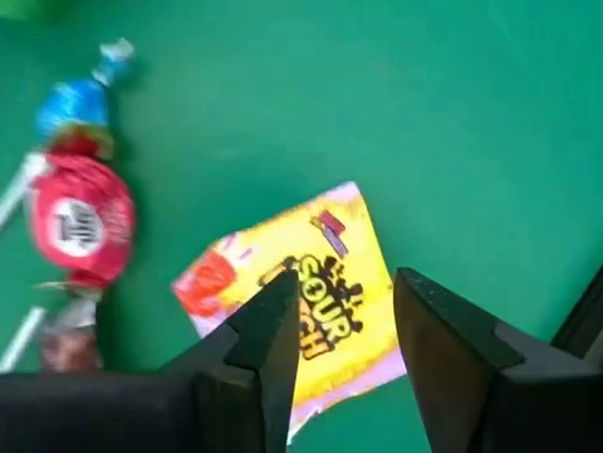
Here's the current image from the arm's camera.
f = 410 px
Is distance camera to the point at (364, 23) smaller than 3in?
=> No
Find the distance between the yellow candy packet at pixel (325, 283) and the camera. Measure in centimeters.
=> 15.6cm
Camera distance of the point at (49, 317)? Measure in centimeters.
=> 15.1cm
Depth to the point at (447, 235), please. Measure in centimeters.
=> 16.7cm
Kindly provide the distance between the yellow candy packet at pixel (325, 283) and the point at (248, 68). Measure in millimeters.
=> 86mm
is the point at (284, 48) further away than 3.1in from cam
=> Yes
